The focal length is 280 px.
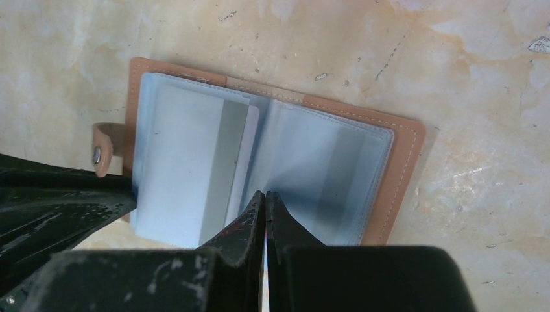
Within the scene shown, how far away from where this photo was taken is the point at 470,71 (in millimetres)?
115

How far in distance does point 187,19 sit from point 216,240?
13.3 centimetres

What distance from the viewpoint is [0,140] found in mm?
251

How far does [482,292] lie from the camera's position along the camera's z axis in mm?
127

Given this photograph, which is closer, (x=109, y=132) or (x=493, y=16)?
(x=493, y=16)

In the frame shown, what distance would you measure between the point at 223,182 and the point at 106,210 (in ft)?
0.219

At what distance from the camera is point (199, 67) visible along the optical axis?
163mm

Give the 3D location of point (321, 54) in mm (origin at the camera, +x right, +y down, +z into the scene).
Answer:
(22, -50, 136)

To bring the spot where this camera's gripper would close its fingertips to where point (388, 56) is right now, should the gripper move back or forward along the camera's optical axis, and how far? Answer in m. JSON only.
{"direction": "back", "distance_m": 0.023}

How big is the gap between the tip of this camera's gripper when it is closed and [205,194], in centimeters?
3.5

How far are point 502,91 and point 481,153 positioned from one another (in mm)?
26

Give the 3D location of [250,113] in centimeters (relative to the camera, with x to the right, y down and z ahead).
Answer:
(-1.3, -2.3, 14.3)

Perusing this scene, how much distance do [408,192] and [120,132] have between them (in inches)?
6.60

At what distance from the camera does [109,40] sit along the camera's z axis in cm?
18.5

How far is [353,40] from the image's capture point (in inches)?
5.12

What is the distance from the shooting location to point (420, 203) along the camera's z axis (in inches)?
5.13

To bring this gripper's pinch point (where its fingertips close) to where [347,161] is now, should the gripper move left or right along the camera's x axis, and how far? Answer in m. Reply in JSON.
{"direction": "right", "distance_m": 0.038}

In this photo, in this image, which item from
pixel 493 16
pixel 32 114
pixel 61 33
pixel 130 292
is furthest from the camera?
pixel 32 114

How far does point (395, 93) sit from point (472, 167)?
4.6cm

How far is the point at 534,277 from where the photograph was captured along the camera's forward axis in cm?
11.8

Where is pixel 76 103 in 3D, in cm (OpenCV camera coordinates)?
(-14.8, -4.0, 20.6)

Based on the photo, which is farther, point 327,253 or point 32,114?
point 32,114

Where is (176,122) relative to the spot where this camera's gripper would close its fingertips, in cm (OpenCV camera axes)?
(-4.9, -3.9, 0.1)

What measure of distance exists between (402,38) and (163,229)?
15.9 centimetres

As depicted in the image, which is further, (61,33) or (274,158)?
(61,33)

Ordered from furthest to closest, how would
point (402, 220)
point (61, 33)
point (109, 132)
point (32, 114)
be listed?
point (32, 114) → point (61, 33) → point (109, 132) → point (402, 220)

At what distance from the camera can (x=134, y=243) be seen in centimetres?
20.8
